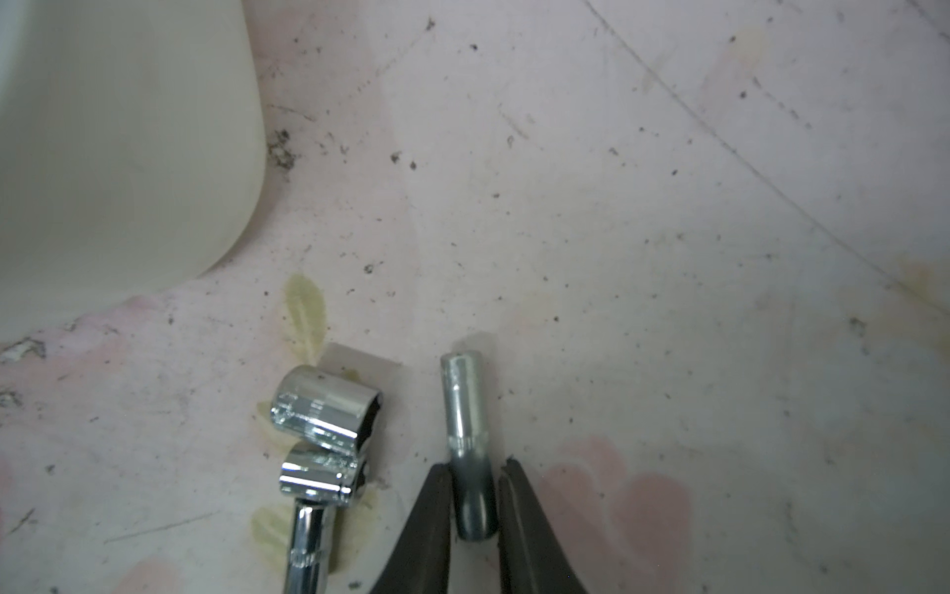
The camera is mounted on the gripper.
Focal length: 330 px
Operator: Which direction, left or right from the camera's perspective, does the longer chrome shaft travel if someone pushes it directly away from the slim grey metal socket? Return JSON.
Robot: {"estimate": "left"}
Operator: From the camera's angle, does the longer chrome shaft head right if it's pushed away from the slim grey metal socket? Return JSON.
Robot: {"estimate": "no"}
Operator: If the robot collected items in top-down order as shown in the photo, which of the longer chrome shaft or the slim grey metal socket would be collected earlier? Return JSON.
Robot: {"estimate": "the slim grey metal socket"}
